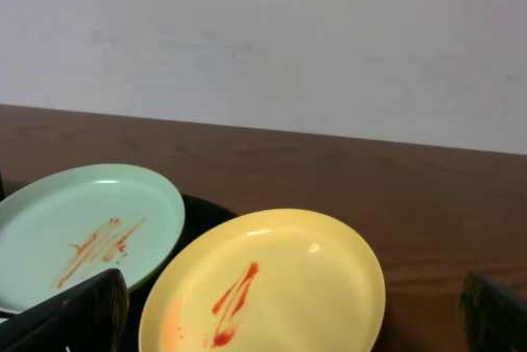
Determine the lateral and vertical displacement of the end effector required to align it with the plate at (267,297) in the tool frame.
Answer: Left 18 millimetres, down 129 millimetres.
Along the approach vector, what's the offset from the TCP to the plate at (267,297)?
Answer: 134 millimetres.
